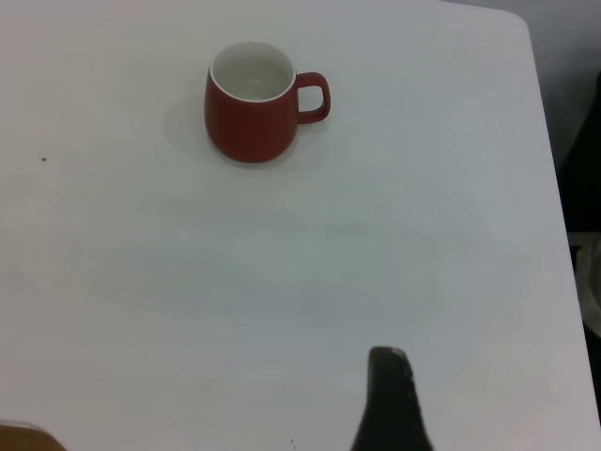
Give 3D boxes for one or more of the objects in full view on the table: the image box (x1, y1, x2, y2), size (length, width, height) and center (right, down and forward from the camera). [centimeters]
red mug: [205, 42, 330, 163], [10.9, 9.1, 7.9], [-3.3, -11.6, 55.7] cm

